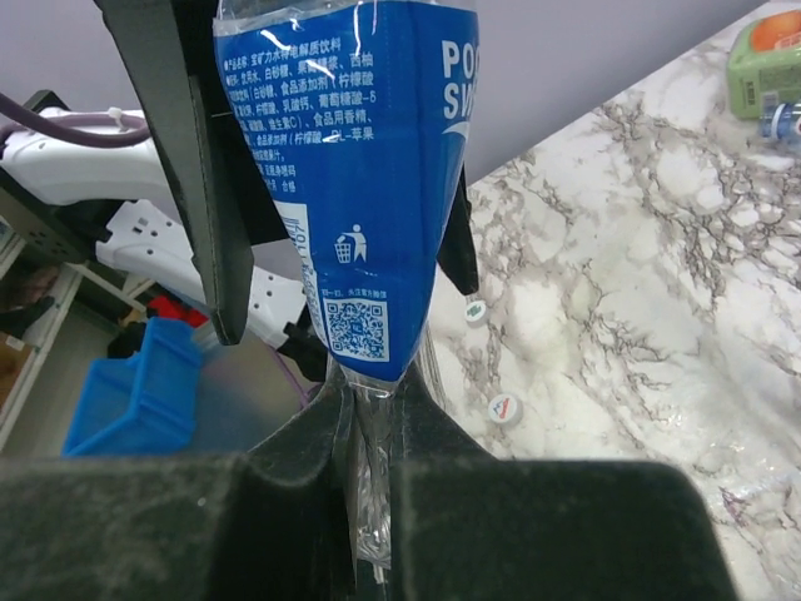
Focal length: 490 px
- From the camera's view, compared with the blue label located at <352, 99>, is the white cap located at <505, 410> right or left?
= right
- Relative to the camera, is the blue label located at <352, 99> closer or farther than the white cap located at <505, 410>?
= closer
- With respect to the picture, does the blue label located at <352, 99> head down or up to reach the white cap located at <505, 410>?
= down
